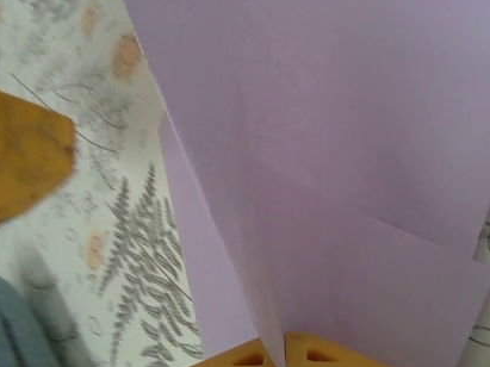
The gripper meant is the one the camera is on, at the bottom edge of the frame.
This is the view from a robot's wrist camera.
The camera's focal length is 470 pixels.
In the tool frame, the folded layers at <353, 81> are offset from the fingertips by 1.6 centimeters to the right, 4.5 centimeters up and 4.1 centimeters forward.
